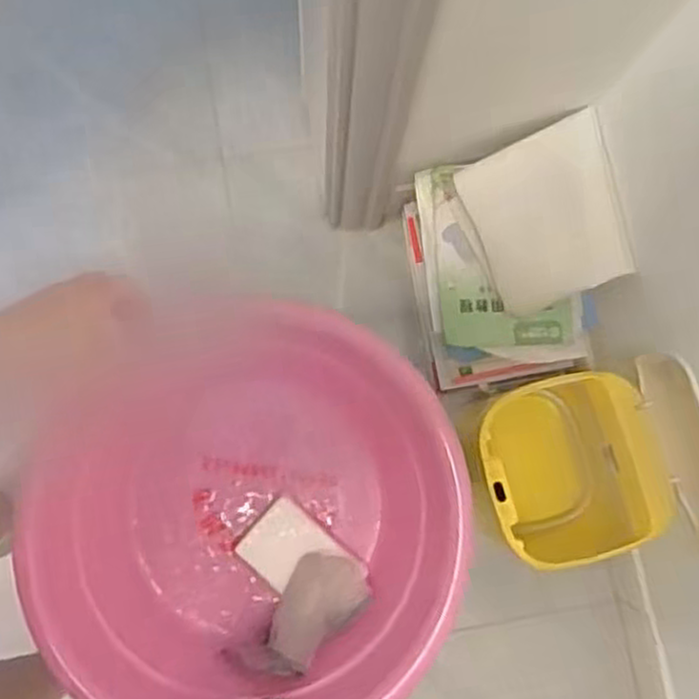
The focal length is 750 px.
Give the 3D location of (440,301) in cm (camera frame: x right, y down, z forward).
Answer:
(12.8, -6.8, 105.6)

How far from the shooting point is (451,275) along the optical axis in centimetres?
106.3

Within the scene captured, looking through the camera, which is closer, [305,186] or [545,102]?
[545,102]

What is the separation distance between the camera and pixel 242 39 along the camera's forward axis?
1.204m

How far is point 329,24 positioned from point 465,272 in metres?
0.400

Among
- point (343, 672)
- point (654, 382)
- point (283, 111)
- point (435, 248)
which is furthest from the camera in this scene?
point (283, 111)

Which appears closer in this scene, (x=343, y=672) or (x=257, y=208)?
(x=343, y=672)

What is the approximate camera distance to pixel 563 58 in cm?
88.4

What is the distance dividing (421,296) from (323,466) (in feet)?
1.826

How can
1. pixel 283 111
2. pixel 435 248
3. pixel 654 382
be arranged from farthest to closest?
1. pixel 283 111
2. pixel 435 248
3. pixel 654 382

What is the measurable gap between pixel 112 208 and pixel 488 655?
95.6 cm

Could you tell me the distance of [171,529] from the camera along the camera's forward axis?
721 mm

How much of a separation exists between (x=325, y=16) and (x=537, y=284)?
474 millimetres

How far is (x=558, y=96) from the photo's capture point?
93.4cm

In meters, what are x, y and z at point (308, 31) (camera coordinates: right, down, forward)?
(-0.059, -0.458, 1.048)

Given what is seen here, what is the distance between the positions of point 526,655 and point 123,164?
3.392 feet

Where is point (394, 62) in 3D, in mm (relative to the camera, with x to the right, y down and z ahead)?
(63, -405, 1028)

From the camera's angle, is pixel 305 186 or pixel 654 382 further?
pixel 305 186

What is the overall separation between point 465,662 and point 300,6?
1.030 m

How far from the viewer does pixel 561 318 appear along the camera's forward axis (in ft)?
3.509

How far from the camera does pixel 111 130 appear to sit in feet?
4.112

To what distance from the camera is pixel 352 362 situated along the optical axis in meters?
0.637

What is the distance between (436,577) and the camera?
0.611m
